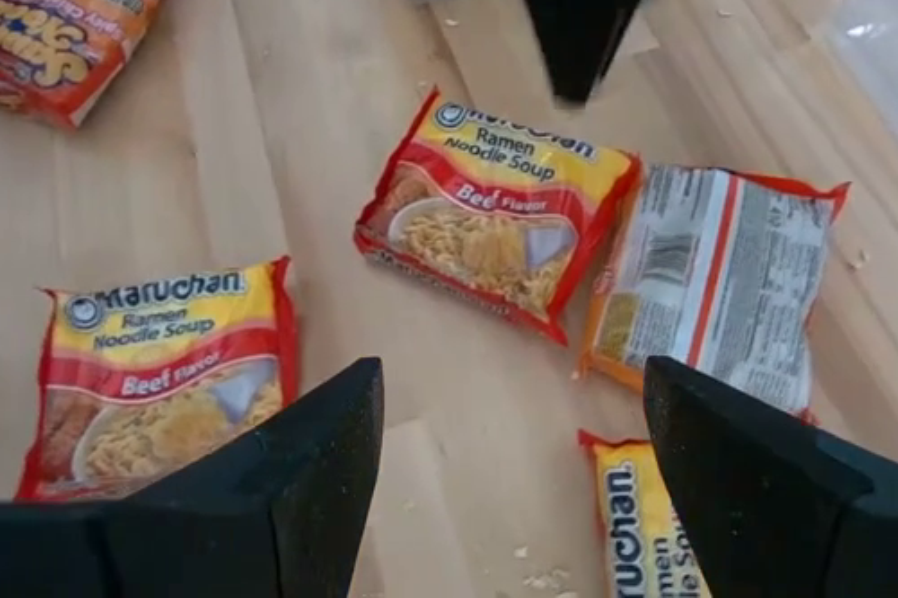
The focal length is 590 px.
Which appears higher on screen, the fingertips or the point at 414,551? The fingertips.
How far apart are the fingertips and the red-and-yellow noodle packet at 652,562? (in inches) 7.5 in.
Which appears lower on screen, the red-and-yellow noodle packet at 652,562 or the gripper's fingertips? The red-and-yellow noodle packet at 652,562.
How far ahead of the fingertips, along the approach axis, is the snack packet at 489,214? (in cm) 21.3 cm.
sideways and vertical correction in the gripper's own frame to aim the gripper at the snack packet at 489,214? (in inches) Right: 0.1 in / down: 1.0 in.
